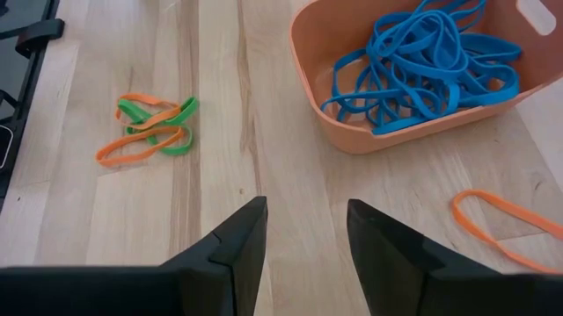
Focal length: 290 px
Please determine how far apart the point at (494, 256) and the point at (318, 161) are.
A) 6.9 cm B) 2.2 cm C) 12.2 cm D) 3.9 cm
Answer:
C)
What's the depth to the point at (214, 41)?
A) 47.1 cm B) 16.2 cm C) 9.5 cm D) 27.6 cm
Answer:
D)
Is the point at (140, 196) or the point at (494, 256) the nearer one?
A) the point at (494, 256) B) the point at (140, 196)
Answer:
A)
